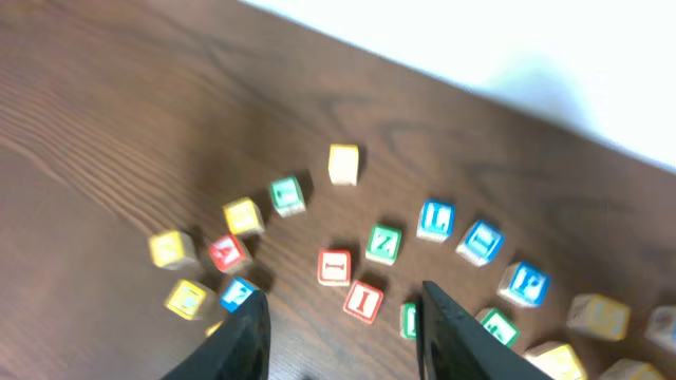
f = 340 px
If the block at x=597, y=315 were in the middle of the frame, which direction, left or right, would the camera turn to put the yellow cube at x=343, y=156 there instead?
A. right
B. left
B

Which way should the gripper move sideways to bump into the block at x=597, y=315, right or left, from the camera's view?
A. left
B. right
B

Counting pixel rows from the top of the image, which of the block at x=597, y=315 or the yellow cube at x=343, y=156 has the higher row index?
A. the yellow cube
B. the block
B

